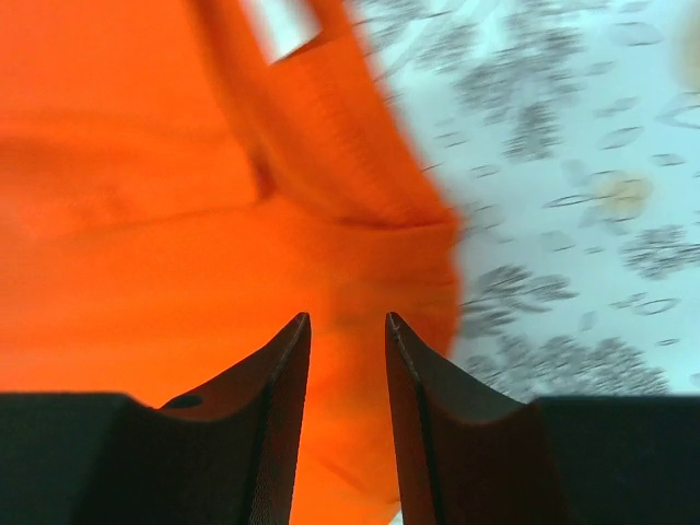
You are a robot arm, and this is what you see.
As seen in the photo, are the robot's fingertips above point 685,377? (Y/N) Y
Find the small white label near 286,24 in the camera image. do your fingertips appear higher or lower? lower
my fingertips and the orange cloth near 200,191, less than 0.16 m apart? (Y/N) Y
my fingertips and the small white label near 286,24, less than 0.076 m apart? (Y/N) N
